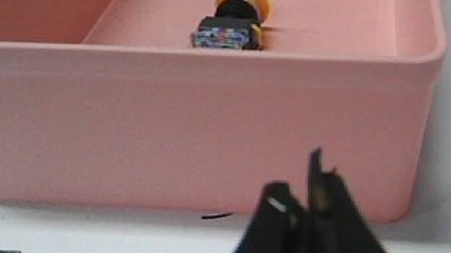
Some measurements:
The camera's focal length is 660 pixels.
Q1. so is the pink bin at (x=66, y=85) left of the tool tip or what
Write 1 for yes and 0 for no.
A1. 1

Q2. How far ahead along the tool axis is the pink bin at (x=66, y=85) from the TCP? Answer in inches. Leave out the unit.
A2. 6

